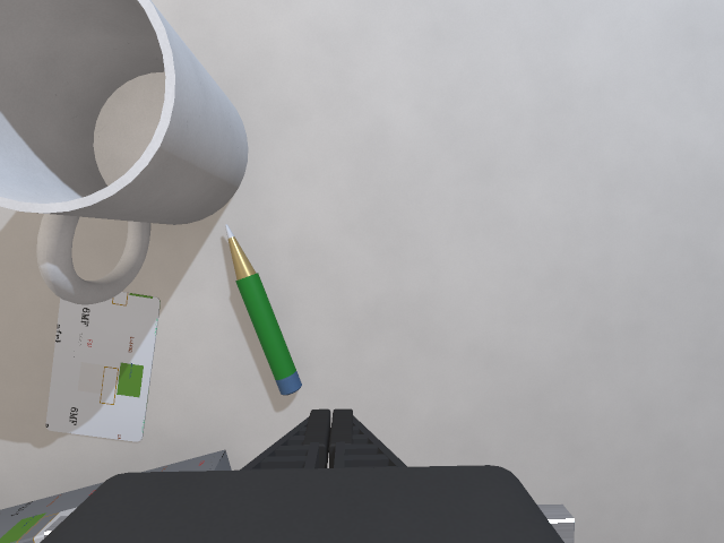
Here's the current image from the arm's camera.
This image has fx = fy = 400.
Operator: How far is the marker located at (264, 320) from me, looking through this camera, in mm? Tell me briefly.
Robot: Estimated at 217 mm.
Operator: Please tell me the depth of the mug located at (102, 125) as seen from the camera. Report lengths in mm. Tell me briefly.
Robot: Roughly 212 mm.
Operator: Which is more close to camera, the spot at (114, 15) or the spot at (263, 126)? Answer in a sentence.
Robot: The spot at (114, 15) sits closer.
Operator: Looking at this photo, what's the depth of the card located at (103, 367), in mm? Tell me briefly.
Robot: Depth: 226 mm.
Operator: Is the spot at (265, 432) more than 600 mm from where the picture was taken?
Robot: no
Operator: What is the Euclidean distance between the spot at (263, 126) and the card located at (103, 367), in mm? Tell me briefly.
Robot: Roughly 164 mm in a straight line.
